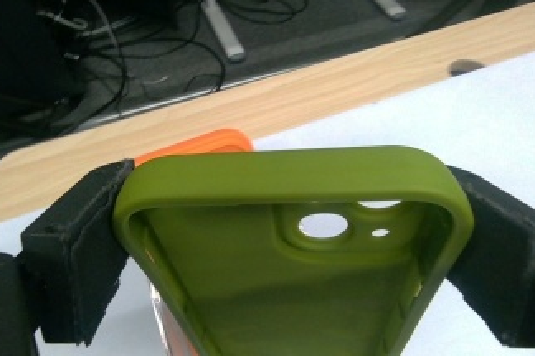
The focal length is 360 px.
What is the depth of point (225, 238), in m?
0.09
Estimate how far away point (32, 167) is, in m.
0.38
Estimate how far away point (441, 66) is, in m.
0.44
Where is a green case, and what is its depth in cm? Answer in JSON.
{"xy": [271, 290], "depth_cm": 10.5}
